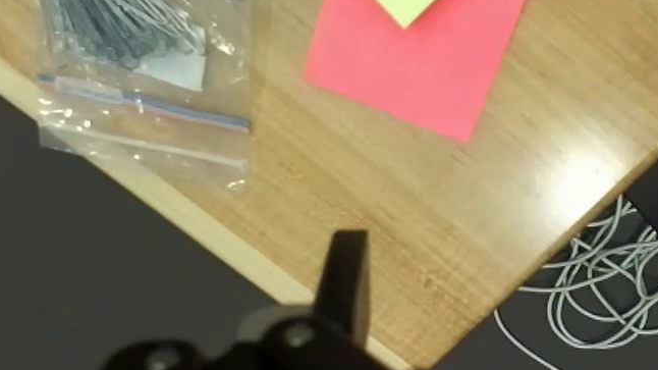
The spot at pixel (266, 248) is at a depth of 37.9 cm.
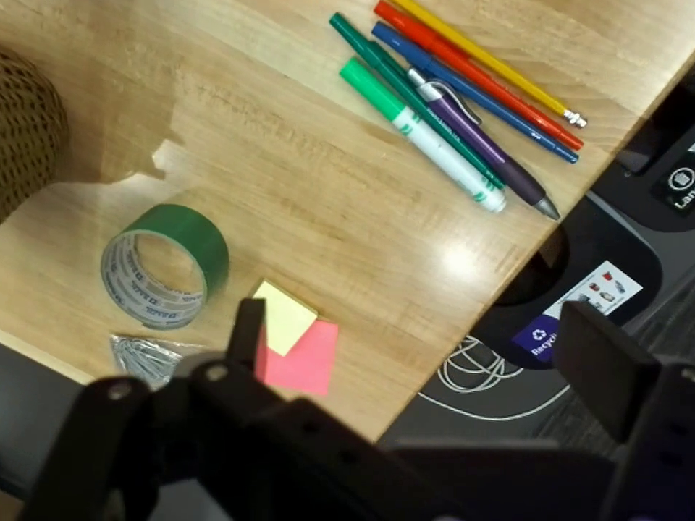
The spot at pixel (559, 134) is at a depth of 33.3 cm.
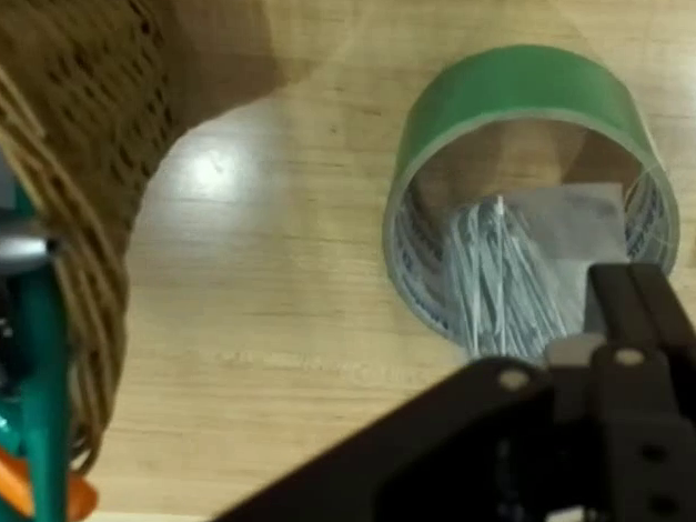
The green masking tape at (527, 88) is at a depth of 21.1 cm.
